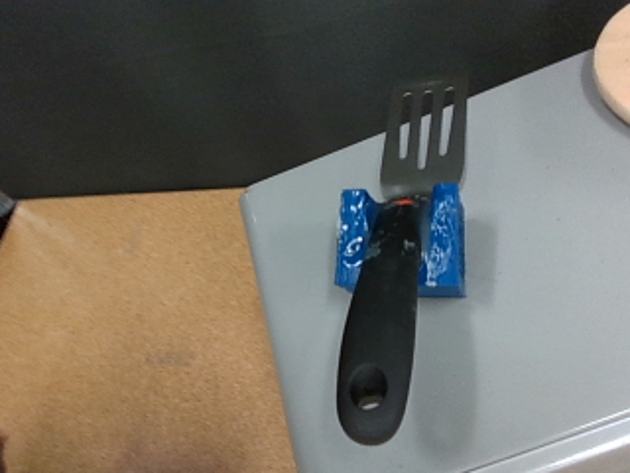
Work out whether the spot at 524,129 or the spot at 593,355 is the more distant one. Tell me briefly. Looks like the spot at 524,129.
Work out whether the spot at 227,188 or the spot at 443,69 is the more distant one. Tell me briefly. Looks like the spot at 227,188.
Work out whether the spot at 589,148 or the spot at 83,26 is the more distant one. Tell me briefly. Looks like the spot at 83,26.
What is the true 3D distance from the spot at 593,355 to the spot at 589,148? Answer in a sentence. It's about 10.1 cm.
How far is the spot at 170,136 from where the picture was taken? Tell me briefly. Depth: 61.2 cm.
